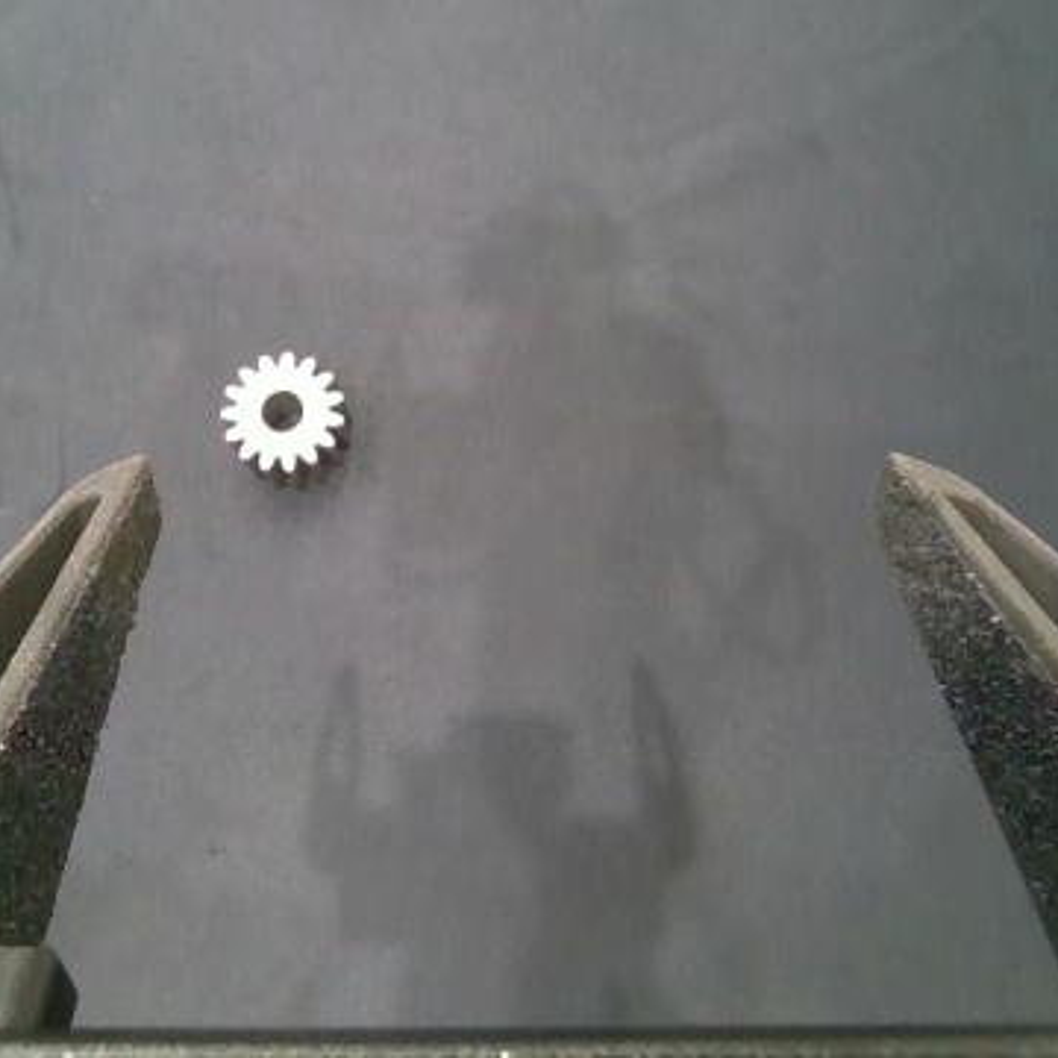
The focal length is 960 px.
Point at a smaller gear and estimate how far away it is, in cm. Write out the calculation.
Position in the image: (286, 436)
Edge pixels: (257, 367), (319, 476)
Span in the image = sqrt((319 - 257)^2 + (476 - 367)^2) = 125 px
Physical span: about 4.3 cm
Depth = focal length * physical span / span in the image = 960 * 4.3 / 125 = 33.0 cm
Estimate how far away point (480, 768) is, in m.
0.324
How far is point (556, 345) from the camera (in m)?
0.348
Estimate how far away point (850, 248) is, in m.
0.350
